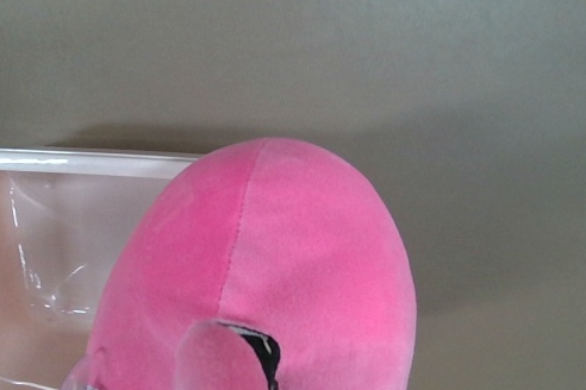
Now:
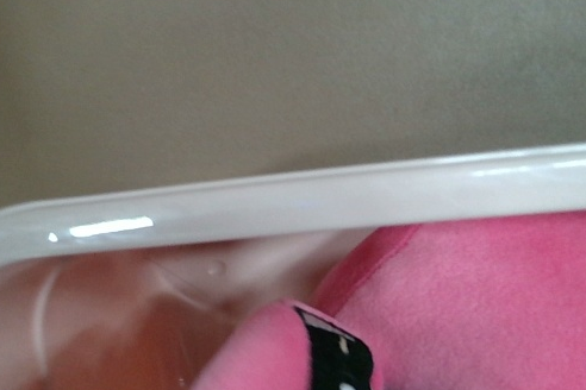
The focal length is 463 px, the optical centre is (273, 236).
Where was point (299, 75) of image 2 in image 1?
[93, 79]
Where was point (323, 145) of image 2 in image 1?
[107, 120]
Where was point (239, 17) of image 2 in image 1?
[59, 42]
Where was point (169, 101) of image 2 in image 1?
[18, 84]
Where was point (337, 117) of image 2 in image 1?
[114, 105]
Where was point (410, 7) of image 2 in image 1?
[152, 51]
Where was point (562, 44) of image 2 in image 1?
[231, 82]
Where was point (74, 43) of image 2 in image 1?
out of view
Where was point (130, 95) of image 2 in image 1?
out of view
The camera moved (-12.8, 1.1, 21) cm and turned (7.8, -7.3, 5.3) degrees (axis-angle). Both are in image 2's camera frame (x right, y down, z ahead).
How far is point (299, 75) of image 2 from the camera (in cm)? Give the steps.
In image 1: (93, 79)
Lens distortion: small
Without the rotation = (93, 79) rotated by (-7.8, 7.3, -5.3) degrees = (153, 165)
Shift in x = 153 − 299 = -146 px
Pixels from centre = 153 − 273 = -120 px
Depth = (focal length × move right − pixels from centre × move ahead) / shift = (463 × (-12.8) − (-120) × 21) / (-146) = (-5926.4 − (-2520)) / (-146) = -3406.4 / (-146) = 23.3 cm
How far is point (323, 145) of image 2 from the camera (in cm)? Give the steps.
In image 1: (107, 120)
Lens distortion: small
Without the rotation = (107, 120) rotated by (-7.8, 7.3, -5.3) degrees = (167, 200)
Shift in x = 167 − 323 = -156 px
Pixels from centre = 167 − 273 = -106 px
Depth = (focal length × move right − pixels from centre × move ahead) / shift = (463 × (-12.8) − (-106) × 21) / (-156) = (-5926.4 − (-2226)) / (-156) = -3700.4 / (-156) = 23.7 cm
